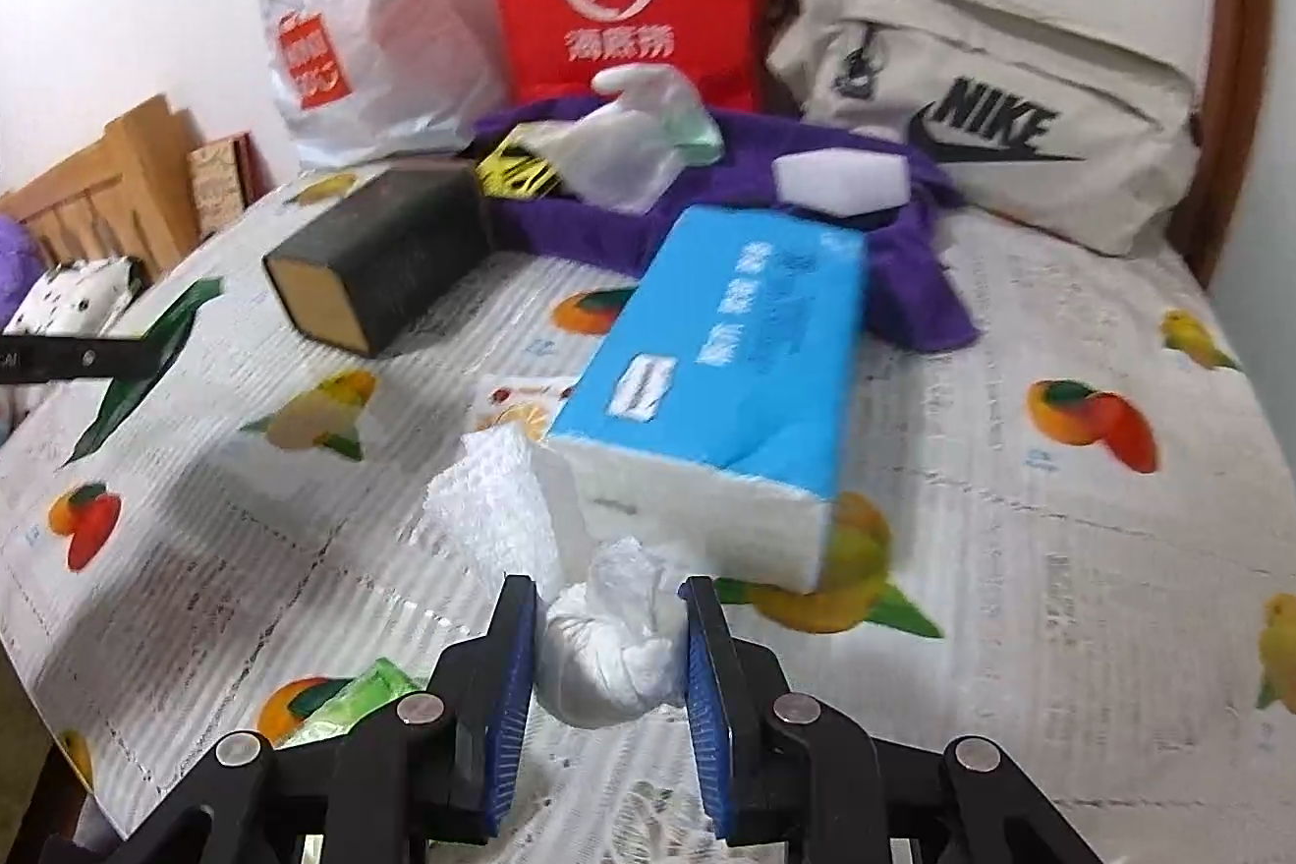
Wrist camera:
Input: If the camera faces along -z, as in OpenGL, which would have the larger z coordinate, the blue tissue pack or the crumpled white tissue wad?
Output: the crumpled white tissue wad
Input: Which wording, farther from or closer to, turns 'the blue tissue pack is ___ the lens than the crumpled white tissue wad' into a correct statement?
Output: farther from
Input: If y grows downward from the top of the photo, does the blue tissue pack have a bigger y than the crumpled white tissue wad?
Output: no
